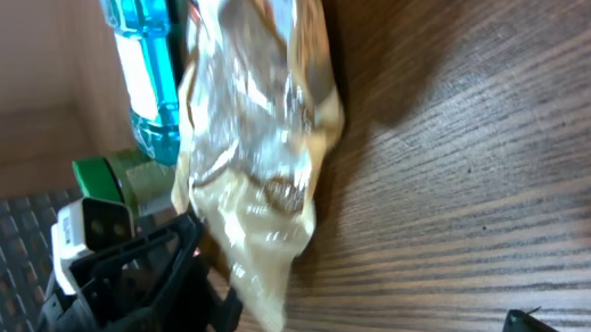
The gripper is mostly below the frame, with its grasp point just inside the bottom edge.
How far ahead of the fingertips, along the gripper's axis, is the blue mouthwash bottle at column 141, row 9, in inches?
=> 7.5 in
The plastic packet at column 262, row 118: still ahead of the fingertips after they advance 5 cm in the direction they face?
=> Yep
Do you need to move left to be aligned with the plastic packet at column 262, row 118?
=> Yep
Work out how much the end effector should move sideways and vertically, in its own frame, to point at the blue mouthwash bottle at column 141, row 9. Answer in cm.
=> 12.3 cm to the left / 8.0 cm up
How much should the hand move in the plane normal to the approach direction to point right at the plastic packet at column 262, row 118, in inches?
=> 1.2 in to the left / 1.3 in up
